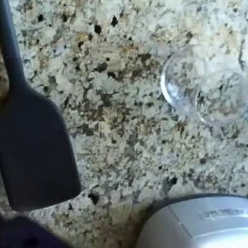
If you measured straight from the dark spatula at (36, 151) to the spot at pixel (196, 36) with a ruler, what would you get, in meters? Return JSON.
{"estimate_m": 0.241}

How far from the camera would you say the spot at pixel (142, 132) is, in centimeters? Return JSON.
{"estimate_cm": 69.5}

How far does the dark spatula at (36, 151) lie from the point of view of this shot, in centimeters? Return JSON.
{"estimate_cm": 63.8}

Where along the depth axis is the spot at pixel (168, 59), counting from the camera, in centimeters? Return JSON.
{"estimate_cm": 66.4}

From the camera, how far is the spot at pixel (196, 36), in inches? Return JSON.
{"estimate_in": 26.1}

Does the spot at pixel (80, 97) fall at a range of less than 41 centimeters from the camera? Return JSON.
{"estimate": false}

